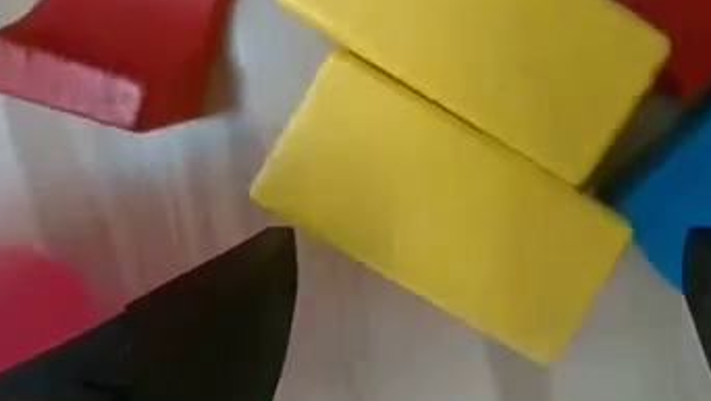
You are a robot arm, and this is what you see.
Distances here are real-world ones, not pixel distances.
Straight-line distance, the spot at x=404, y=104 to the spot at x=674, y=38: 0.056m.
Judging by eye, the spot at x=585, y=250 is 0.113m from the camera.
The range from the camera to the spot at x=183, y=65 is 0.130m.
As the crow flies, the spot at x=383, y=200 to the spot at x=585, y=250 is 0.035m.
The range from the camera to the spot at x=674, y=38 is 0.120m.
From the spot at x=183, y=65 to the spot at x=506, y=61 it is 0.062m.
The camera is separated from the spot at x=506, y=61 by 0.106m.
